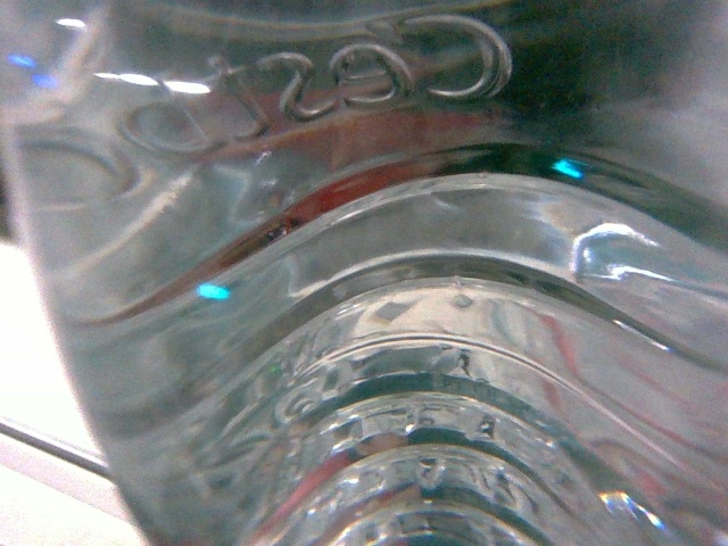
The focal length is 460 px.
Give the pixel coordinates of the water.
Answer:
(375, 286)

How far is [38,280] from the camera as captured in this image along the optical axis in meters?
0.23
